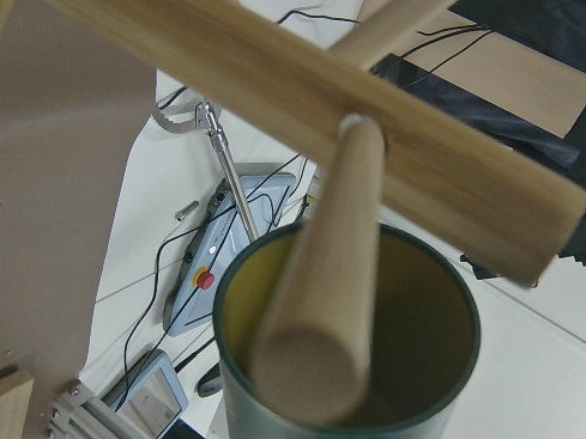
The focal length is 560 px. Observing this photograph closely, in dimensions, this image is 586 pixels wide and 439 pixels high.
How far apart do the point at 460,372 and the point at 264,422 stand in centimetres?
5.6

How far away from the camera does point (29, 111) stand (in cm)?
35.9

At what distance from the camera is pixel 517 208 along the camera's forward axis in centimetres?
10.6

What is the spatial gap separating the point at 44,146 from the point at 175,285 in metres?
0.546

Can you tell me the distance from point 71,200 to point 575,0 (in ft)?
3.816

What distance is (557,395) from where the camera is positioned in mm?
2273

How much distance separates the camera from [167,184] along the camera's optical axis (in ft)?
2.404

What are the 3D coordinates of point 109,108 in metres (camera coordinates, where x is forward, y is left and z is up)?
(0.415, 0.134, 0.082)

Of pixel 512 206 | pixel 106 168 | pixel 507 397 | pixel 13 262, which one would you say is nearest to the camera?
pixel 512 206

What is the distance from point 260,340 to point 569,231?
0.071 metres

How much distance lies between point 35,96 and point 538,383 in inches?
94.87

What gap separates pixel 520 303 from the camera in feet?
7.446

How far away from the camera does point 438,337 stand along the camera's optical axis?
172 millimetres

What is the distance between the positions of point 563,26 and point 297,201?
0.688 metres

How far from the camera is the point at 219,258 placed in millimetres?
934

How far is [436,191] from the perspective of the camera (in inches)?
4.42

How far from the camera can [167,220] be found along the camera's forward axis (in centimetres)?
78.1

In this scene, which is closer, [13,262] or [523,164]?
[523,164]

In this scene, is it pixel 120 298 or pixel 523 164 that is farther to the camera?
pixel 120 298

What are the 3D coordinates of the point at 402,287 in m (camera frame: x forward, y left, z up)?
(0.184, -0.036, -0.023)

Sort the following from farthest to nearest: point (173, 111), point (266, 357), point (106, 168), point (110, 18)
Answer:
point (173, 111), point (106, 168), point (110, 18), point (266, 357)

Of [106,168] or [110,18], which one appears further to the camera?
[106,168]

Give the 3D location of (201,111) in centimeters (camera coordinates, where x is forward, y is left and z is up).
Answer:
(68.7, 11.1, 13.2)
